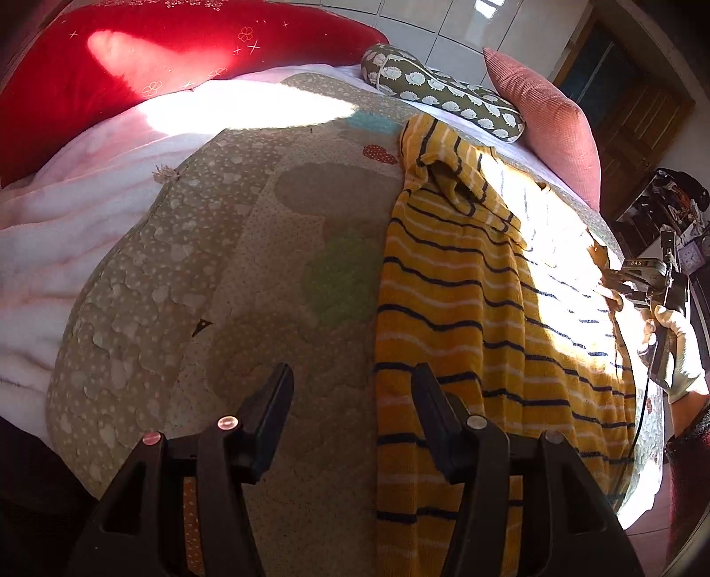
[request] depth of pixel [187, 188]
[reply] 7.7 inches
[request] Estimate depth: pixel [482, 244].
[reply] 9.0 inches
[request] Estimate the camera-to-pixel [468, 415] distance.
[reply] 3.1 inches
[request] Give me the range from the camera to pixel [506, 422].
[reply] 5.8 inches
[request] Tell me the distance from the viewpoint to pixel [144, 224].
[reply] 6.5 inches
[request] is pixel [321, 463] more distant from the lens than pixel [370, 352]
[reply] nope
